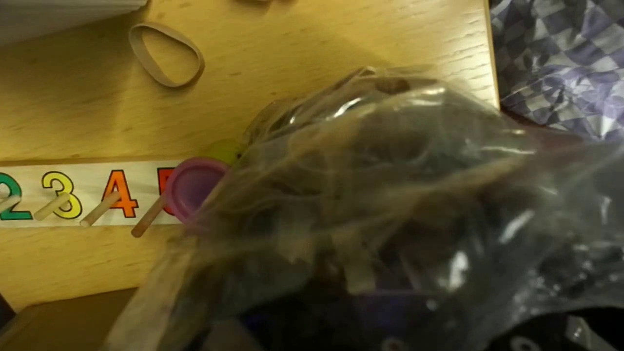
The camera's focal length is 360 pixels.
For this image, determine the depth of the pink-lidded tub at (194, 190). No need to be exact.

The depth is 0.22 metres.

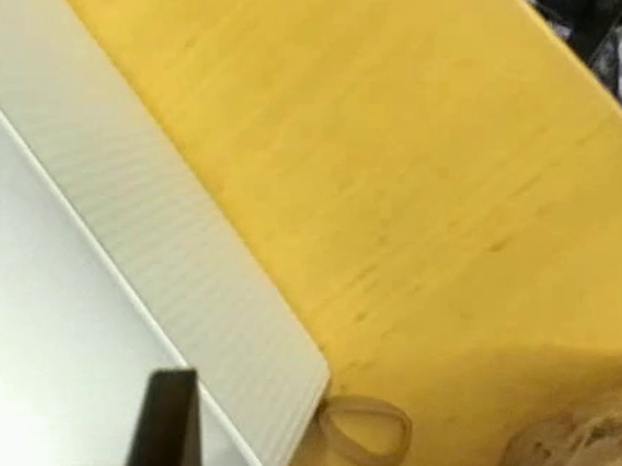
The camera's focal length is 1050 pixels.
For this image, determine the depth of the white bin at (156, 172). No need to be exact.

The depth is 0.51 metres.

